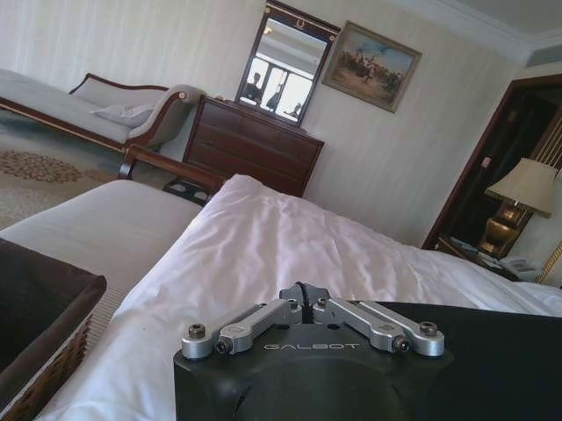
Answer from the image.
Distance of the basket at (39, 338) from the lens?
approximately 0.40 meters
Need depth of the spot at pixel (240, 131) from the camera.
approximately 3.06 meters
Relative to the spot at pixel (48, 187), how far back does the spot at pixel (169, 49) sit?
approximately 1.05 meters
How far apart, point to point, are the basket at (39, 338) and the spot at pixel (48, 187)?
approximately 2.22 meters
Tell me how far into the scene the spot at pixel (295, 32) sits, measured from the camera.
approximately 3.22 meters
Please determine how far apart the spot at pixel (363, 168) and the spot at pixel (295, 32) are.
approximately 1.48 meters
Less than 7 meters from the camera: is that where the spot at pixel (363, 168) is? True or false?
true
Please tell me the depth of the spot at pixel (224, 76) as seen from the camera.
approximately 3.36 meters
